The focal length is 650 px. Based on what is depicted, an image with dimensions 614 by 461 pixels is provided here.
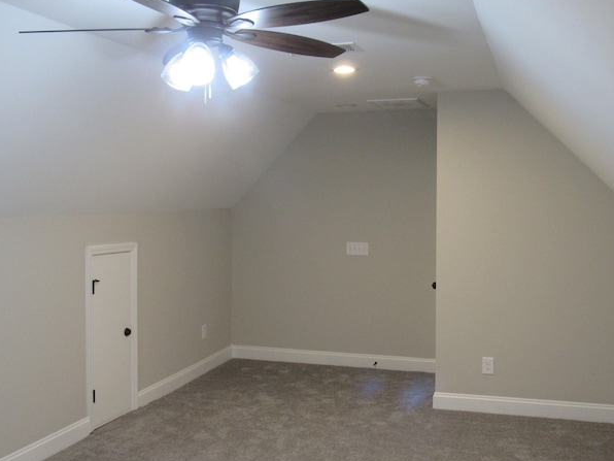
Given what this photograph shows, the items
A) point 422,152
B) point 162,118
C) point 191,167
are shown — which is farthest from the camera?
point 422,152

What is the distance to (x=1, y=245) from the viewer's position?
3543 mm

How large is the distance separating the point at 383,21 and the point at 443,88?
180cm

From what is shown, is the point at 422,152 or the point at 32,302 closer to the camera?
the point at 32,302

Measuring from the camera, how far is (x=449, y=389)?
15.8 feet

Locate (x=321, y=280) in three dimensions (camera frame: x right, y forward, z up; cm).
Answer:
(14, 612, -46)

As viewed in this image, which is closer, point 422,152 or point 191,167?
point 191,167

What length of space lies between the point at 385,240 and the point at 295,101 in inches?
60.9

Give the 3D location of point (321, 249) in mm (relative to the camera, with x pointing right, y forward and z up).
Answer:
(140, 6119, -173)

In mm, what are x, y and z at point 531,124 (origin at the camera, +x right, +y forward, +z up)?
(1578, 4590, 747)

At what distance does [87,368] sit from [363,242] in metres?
2.73

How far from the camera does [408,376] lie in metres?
5.67

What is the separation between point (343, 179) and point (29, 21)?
11.8 feet

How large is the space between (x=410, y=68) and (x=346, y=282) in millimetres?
2575

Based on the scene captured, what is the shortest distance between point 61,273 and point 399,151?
123 inches

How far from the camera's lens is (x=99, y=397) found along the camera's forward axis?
4374 mm

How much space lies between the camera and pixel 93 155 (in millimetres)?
3776

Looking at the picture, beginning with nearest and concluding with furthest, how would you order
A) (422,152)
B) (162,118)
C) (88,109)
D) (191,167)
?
(88,109)
(162,118)
(191,167)
(422,152)

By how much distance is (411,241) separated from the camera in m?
5.84

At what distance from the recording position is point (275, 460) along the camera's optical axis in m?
3.88

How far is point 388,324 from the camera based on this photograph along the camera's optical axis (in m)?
5.93

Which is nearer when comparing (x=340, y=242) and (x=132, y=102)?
(x=132, y=102)

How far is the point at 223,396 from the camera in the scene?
512 centimetres
